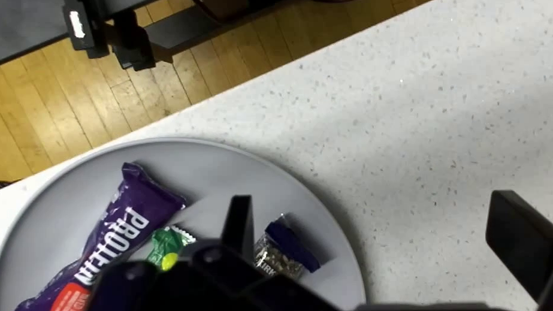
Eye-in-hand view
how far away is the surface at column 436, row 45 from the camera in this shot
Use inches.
12 in.

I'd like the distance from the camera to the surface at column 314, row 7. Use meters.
1.13 m.

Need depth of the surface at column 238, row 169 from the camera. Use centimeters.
30 cm.

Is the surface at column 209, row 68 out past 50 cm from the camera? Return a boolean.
True

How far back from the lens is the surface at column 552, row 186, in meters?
0.31 m.

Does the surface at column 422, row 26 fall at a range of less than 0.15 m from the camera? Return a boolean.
False

